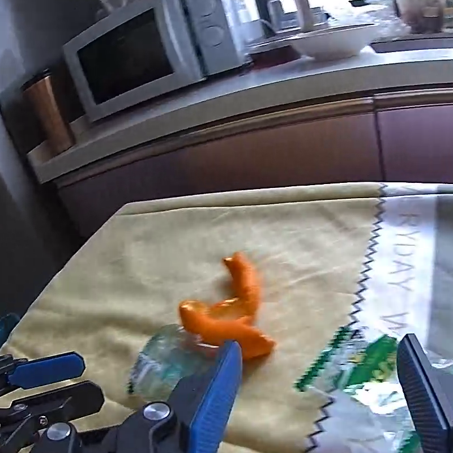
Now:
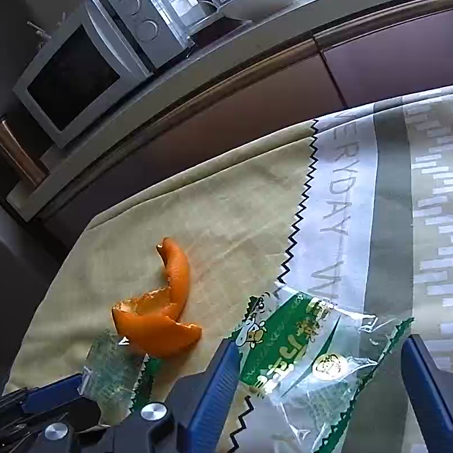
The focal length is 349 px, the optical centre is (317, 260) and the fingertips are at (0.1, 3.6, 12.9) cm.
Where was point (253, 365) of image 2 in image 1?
[352, 381]
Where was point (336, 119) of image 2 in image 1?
[402, 189]
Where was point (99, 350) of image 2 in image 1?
[160, 342]
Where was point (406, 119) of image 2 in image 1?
out of view
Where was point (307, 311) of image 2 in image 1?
[395, 346]
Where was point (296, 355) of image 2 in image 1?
[386, 378]
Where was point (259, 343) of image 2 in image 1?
[359, 365]
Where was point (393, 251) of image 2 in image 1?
[448, 312]
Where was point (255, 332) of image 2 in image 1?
[357, 356]
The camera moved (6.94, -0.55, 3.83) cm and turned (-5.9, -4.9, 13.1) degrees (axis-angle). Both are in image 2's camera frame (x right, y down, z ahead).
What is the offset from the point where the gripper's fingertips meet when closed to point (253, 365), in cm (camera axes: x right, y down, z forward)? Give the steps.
Same point in image 1: (352, 381)
Lens distortion: small
Corrected for the turn = (352, 381) rotated by (5.9, 4.9, -13.1) degrees = (403, 330)
Parallax in x = 403 − 253 = 150 px
Pixels from centre = 403 − 317 = 86 px
Depth = (focal length × move right − pixels from centre × move ahead) / parallax = (349 × 6.94 − 86 × 3.83) / 150 = (2422.06 − 329.38) / 150 = 2092.68 / 150 = 14.0 cm
Right of the camera ≈ -2.7 cm
Down from the camera ≈ 4.4 cm
Offset = (right, down, depth) − fingertips = (-2.7, 4.4, 14.0) − (0.1, 3.6, 12.9) = (-2.8, 0.8, 1.1) cm
Would closing now pinch that exact spot? maybe
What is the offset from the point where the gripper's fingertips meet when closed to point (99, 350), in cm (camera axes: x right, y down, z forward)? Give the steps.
Same point in image 1: (160, 342)
Lens distortion: too large to triangulate
Depth by eye ≈ 18.5 cm
Right of the camera ≈ -13.9 cm
Down from the camera ≈ 5.7 cm
Offset = (right, down, depth) − fingertips = (-13.9, 5.7, 18.5) − (0.1, 3.6, 12.9) = (-14.0, 2.1, 5.6) cm
Would closing now pinch that exact spot? no
